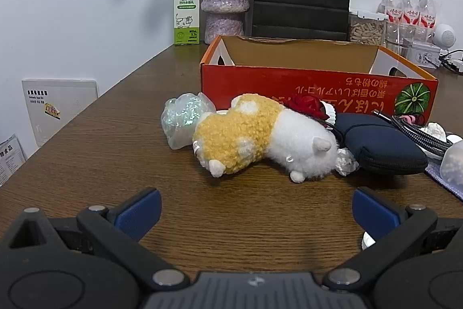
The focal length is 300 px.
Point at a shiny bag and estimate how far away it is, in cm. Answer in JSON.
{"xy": [183, 120], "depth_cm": 29.6}
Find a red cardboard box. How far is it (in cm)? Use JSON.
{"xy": [300, 83], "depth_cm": 36.9}
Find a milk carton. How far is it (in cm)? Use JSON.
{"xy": [187, 3], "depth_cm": 78.2}
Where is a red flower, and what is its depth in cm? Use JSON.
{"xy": [306, 104], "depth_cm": 33.5}
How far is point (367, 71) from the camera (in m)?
0.603
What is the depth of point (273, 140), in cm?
28.2
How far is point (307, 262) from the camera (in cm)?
19.2
